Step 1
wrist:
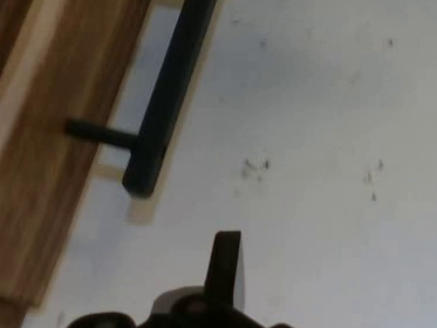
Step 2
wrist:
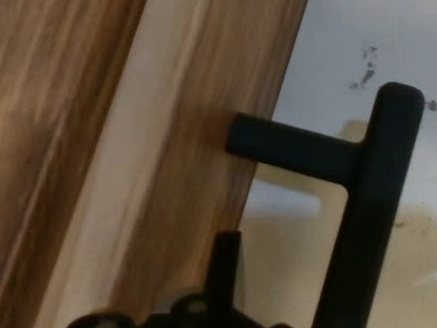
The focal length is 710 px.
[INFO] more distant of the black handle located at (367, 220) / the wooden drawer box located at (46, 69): The black handle
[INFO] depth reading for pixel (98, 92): 17.3 cm
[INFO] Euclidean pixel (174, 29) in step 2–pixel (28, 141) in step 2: 4.4 cm
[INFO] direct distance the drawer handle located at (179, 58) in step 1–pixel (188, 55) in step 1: 0.5 cm
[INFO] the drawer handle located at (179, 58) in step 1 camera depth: 39.4 cm
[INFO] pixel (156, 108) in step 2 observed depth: 17.6 cm
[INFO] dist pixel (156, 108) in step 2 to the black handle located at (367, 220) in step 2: 7.6 cm
